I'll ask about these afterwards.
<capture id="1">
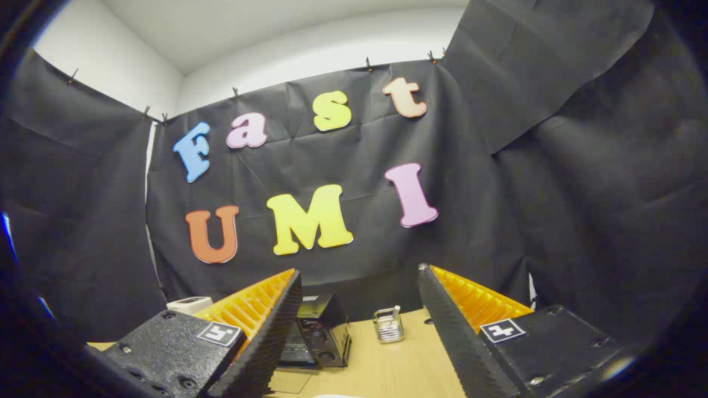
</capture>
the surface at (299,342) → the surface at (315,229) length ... 64 centimetres
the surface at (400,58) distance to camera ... 130 centimetres
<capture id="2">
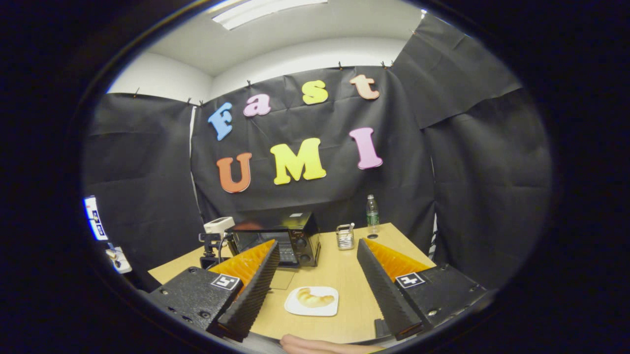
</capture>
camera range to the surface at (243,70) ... 166 centimetres
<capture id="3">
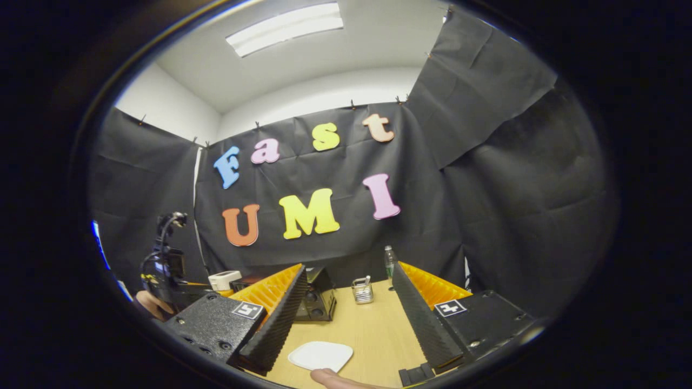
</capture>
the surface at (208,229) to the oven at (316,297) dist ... 110 centimetres
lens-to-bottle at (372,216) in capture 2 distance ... 73 centimetres
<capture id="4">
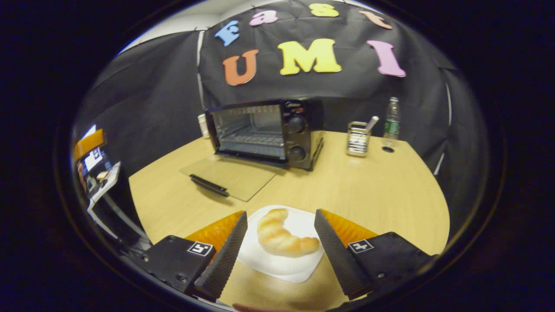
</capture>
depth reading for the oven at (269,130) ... 52 centimetres
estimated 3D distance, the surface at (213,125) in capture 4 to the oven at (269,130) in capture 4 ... 21 centimetres
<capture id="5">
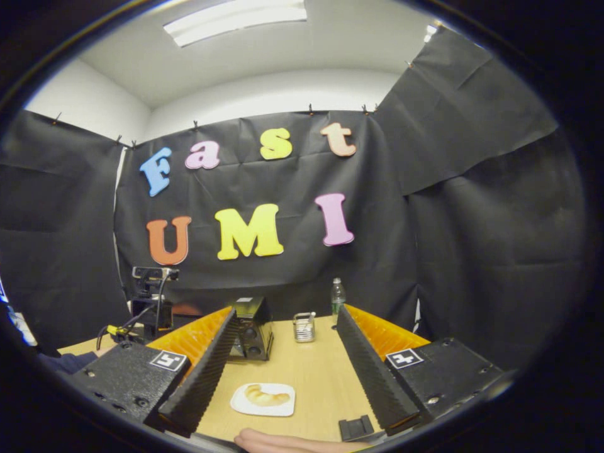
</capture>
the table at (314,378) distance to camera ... 38 centimetres
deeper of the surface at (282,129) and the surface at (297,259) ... the surface at (282,129)
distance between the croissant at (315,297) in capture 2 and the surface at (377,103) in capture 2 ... 125 centimetres
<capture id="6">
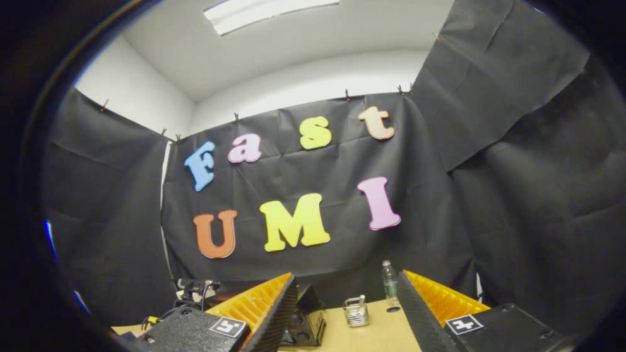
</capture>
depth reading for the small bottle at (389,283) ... 62 centimetres
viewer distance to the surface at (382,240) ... 91 centimetres
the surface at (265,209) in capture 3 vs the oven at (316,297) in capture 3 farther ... the surface at (265,209) in capture 3
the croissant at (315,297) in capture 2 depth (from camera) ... 33 centimetres
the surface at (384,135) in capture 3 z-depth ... 116 centimetres
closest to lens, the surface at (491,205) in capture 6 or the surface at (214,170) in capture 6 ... the surface at (491,205) in capture 6
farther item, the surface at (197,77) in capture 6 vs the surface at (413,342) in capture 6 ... the surface at (197,77) in capture 6
